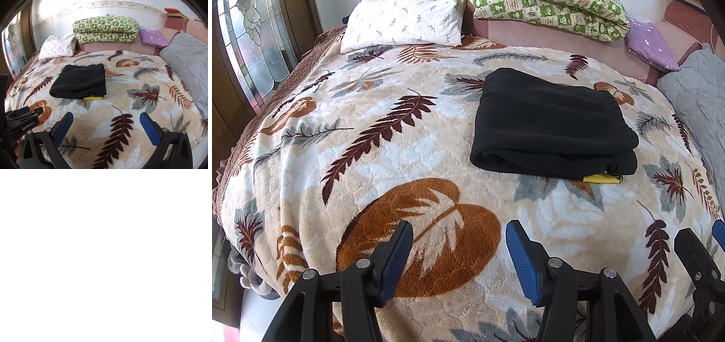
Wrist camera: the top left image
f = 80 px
Say how far the folded green quilt @ (105,29) is from the purple pillow @ (153,37). Use millimeters. Tell me briefly.
Answer:
Approximately 426 mm.
distance from camera to the point at (58,124), in millimeters? Tell me briefly.
Answer:
Approximately 75 mm.
Depth reading at the white pillow @ (57,46), in millimeters? Tell me briefly.
Answer:
It's roughly 505 mm from the lens.
what depth is the point at (152,90) at
Use millimeters. Tell me briefly.
Answer:
Estimated at 274 mm.
